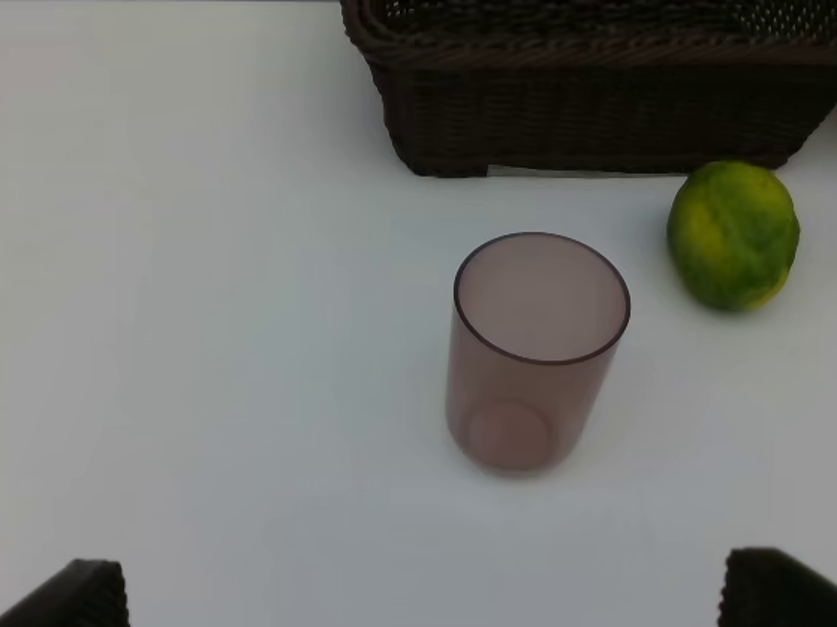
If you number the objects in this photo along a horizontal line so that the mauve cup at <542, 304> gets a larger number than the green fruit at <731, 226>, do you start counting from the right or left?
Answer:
Right.
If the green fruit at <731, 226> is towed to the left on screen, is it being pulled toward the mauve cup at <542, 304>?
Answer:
Yes.
